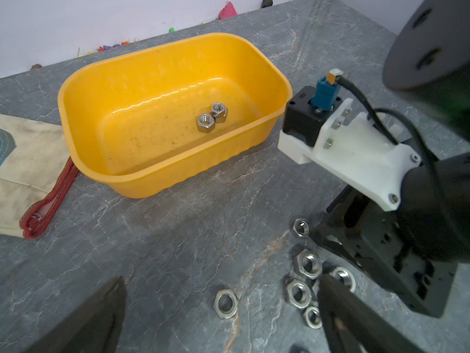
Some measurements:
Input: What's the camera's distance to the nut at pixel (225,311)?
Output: 18.3 cm.
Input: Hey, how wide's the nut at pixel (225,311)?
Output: 2.2 cm.
